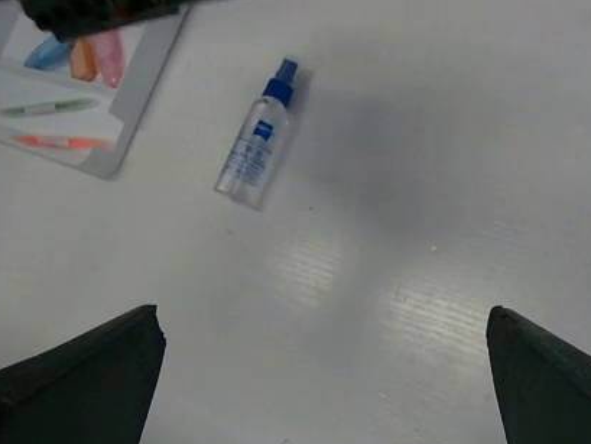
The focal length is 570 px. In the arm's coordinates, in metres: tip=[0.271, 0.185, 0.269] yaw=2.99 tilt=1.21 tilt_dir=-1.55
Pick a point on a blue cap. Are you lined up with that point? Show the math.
Blue cap: pixel (279, 88)
Going straight down, the gripper lands at: (494, 385)
Error right in the picture ~ -0.153 m
Error up in the picture ~ 0.242 m
Picture right, in the arm's axes = (cos(yaw), sin(yaw)) = (cos(2.99), sin(2.99)) = (-0.989, 0.151)
Picture up, in the arm's axes = (-sin(yaw), cos(yaw)) = (-0.151, -0.989)
Move = error right * picture right + error up * picture up = -0.153 * (-0.989, 0.151) + 0.242 * (-0.151, -0.989) = (0.115, -0.262) m
Goal = tip + move = (0.271, 0.185) + (0.115, -0.262) = (0.386, -0.077) m
Distance to move = sqrt(0.115**2 + (-0.262)**2) = 0.286 m
Lined up (within 0.02 m)? 0.286 >= 0.02, so no
